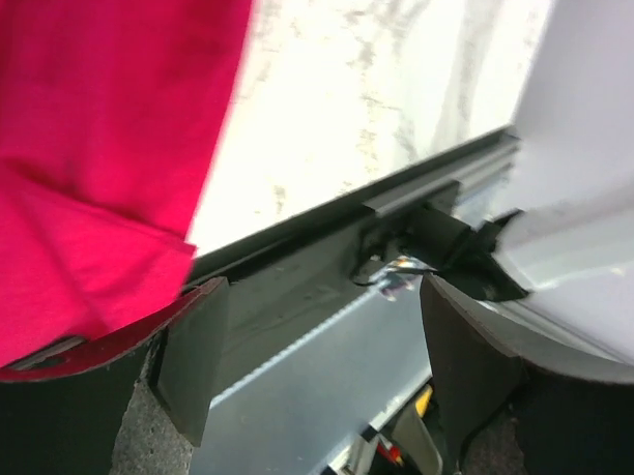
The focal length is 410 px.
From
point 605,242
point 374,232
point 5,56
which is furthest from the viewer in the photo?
point 374,232

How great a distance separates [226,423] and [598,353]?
626 millimetres

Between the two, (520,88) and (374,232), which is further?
(520,88)

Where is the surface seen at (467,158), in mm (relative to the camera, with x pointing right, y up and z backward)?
(202, 106, -538)

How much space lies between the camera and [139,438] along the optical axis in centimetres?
8.0

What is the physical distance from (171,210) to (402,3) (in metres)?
0.23

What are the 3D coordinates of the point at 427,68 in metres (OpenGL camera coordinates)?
(0.099, 0.152, -0.361)

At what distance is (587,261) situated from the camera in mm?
301

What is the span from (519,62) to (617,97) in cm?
16.3

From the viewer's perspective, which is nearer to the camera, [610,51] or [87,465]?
[87,465]

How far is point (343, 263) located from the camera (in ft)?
1.35

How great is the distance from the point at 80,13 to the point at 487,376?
0.630 ft

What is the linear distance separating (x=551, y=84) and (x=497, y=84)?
165mm

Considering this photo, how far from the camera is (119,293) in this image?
0.728ft

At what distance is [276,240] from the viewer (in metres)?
0.33

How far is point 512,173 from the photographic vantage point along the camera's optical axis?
2.239 ft

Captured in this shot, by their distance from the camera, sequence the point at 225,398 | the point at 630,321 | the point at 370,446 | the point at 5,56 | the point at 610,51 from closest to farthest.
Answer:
the point at 5,56 → the point at 225,398 → the point at 610,51 → the point at 630,321 → the point at 370,446

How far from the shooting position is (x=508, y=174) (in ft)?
2.23

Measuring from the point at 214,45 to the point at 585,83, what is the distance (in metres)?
0.57

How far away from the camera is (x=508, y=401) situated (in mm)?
76

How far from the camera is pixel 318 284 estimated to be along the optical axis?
0.39 metres

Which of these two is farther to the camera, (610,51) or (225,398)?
(610,51)

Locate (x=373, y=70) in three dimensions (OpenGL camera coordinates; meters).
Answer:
(0.044, 0.129, -0.311)
